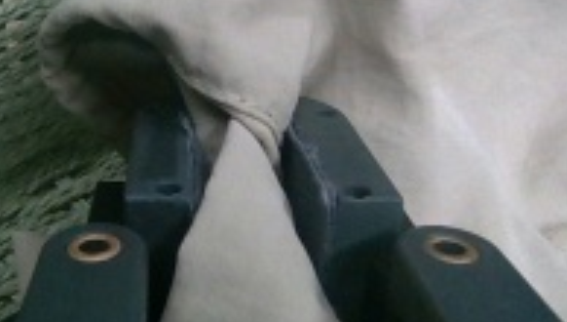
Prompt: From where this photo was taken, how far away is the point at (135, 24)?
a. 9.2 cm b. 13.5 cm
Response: a.

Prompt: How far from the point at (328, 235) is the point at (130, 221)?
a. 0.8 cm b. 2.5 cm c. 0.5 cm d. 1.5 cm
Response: b.

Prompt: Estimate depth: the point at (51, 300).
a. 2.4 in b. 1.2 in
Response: a.

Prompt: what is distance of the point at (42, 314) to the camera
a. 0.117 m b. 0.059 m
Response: b.

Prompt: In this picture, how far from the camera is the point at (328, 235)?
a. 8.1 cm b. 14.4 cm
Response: a.

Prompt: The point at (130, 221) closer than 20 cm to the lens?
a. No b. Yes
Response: b.

